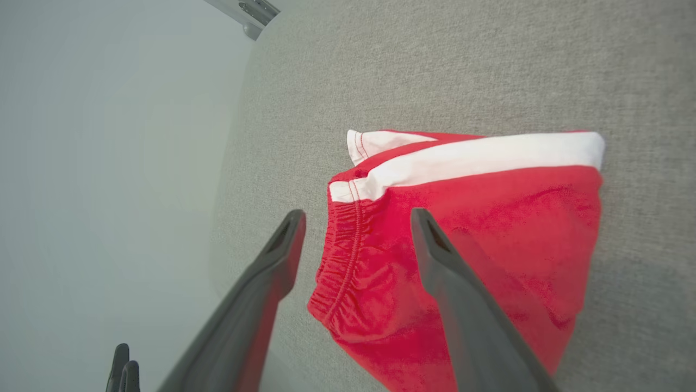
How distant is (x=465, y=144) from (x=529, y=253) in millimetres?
63

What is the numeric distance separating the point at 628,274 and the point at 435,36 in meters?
0.199

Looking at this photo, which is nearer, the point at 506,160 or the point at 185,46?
the point at 506,160

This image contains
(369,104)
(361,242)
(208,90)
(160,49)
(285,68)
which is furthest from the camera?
(208,90)

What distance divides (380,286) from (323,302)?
0.127 feet

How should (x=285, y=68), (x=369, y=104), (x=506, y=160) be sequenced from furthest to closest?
(x=285, y=68), (x=369, y=104), (x=506, y=160)

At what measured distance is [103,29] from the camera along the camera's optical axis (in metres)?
0.589

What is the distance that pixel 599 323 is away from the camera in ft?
0.409

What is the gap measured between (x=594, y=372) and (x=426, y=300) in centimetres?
8.7

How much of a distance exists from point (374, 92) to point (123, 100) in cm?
70.3

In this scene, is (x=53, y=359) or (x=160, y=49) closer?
(x=53, y=359)

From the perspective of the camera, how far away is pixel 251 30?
0.840 m

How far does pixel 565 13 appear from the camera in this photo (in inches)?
6.11

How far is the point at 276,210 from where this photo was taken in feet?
1.051

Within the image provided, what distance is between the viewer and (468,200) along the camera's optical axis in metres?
0.138

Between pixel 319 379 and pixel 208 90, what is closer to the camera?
pixel 319 379

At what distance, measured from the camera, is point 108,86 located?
2.005ft

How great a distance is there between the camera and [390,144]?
0.625 ft

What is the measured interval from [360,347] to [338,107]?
0.215 m

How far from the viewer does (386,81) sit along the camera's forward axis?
0.781 feet

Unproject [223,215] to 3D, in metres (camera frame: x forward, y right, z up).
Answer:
(0.433, -0.200, -0.034)

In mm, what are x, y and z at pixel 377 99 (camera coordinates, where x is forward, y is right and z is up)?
(241, 27, 85)

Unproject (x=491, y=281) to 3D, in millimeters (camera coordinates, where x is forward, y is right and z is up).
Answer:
(129, 70, -42)
